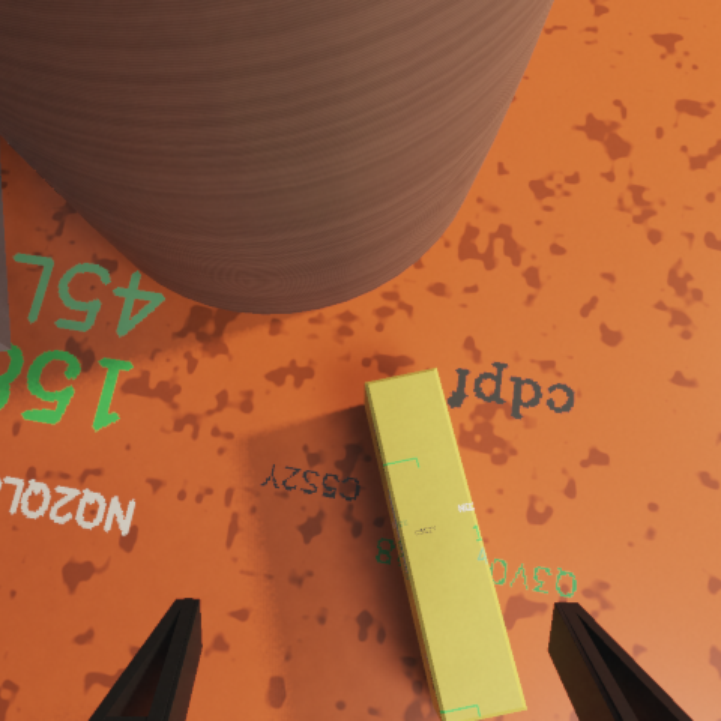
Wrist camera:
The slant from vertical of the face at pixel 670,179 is 90°.
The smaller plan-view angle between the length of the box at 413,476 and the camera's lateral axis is 78°.
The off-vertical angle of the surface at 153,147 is 2°.
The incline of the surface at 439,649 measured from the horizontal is 1°.
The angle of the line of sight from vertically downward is 17°.
